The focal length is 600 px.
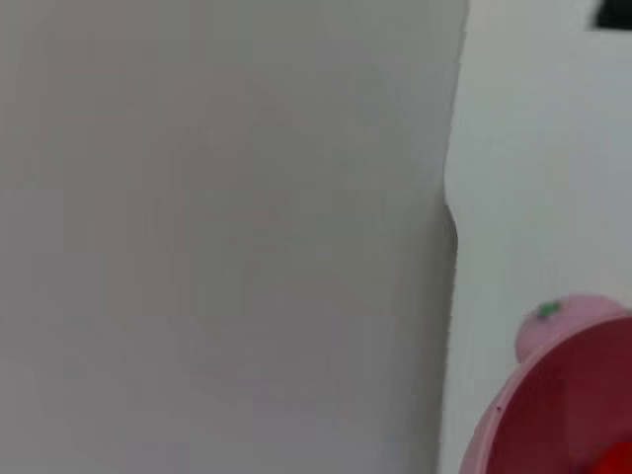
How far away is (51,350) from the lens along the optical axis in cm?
33.6

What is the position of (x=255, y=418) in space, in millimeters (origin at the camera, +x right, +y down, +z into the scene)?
(-36, 118, 399)

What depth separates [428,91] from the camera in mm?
514

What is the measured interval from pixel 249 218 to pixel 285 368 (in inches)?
4.19

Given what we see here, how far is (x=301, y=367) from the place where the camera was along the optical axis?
1.385ft

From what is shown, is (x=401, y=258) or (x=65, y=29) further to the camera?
(x=401, y=258)

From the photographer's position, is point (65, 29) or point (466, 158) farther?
point (466, 158)

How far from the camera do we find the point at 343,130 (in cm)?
46.1

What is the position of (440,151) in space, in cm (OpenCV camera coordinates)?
(11.2, -7.5, 51.5)

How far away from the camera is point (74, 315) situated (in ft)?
1.13

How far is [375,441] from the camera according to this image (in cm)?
45.1

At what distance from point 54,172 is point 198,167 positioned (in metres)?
0.09

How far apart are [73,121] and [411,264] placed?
0.893 ft

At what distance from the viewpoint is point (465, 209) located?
1.575 feet

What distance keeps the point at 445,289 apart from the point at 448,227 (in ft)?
0.17

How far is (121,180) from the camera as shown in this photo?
0.37 metres

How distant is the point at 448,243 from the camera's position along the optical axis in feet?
1.68

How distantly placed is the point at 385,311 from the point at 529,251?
116mm

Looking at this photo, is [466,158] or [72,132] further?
[466,158]

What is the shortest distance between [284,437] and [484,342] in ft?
0.51

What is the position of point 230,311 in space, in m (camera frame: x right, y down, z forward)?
(-0.052, 0.047, 0.395)
